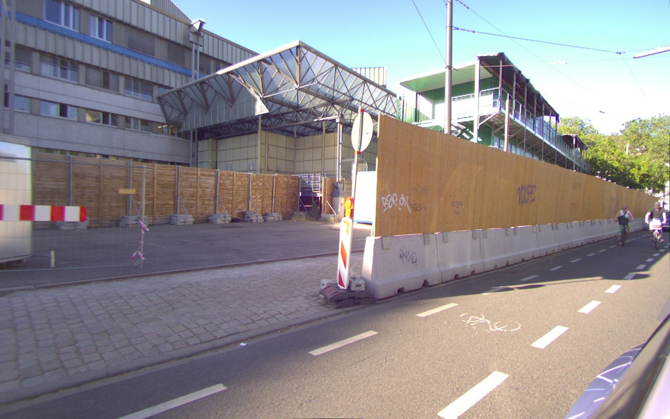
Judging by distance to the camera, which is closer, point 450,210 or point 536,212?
point 450,210

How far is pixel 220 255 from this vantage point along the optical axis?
8.54m

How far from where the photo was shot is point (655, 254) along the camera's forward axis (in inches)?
466

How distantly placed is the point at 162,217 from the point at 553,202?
15461mm

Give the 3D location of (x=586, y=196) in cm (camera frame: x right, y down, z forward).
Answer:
(1118, -40, 1512)

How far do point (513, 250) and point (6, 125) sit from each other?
2786cm

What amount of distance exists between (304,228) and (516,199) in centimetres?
862

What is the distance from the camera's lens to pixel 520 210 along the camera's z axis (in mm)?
10138

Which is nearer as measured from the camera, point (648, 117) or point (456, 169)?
point (456, 169)

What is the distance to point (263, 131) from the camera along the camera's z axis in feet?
81.5

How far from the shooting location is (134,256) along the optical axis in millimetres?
7799

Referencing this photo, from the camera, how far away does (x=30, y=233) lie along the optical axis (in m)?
10.3

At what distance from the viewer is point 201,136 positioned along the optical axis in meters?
30.2

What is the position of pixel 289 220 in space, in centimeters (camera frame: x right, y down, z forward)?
(-230, 80, 1961)

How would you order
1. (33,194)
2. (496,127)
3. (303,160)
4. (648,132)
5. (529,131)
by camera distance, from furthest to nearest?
1. (648,132)
2. (303,160)
3. (529,131)
4. (496,127)
5. (33,194)

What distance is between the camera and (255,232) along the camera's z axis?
42.4ft

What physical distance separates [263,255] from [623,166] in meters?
50.1

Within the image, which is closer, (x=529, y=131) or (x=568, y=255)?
(x=568, y=255)

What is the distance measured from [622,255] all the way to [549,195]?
2.95 m

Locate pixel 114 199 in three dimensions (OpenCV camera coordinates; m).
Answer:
(-8.45, -0.22, 13.54)

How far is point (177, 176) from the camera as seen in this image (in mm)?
15517

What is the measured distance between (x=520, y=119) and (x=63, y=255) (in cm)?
2543

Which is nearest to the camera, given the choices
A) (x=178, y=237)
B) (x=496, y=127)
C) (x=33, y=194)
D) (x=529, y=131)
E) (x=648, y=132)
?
(x=178, y=237)
